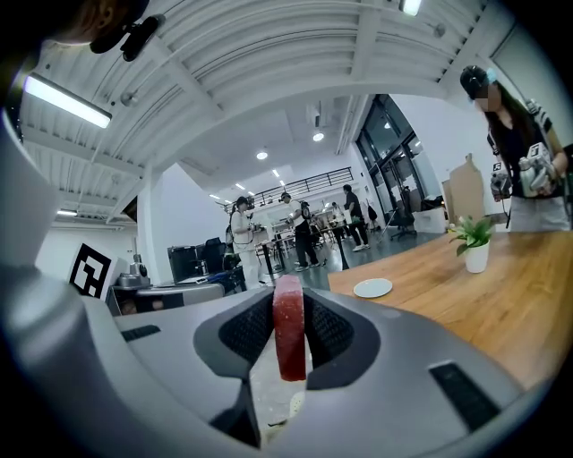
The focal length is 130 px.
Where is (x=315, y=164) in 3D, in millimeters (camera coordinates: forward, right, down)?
(6490, 1371, -3104)

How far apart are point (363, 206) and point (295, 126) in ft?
15.033

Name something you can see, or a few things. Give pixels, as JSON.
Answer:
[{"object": "meat", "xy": [288, 326]}]

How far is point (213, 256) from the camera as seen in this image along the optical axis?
2.614m

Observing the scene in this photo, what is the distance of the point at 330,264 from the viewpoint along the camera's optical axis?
8.784ft

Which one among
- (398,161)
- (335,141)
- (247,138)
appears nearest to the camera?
(398,161)

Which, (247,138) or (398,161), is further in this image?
(247,138)

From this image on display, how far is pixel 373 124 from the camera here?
3980 mm

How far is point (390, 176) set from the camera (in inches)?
164.04

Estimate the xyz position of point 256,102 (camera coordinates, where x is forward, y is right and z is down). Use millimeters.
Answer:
(1327, -399, -1532)

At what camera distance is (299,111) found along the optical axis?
14.161ft

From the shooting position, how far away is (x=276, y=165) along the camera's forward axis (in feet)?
21.628

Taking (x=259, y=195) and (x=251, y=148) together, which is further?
(x=259, y=195)

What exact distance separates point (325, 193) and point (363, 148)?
9.252 ft

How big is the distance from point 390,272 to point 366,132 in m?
6.497

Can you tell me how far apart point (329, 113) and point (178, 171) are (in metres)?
5.694

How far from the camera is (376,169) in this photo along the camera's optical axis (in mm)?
4850

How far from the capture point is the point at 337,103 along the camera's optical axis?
3.977 meters
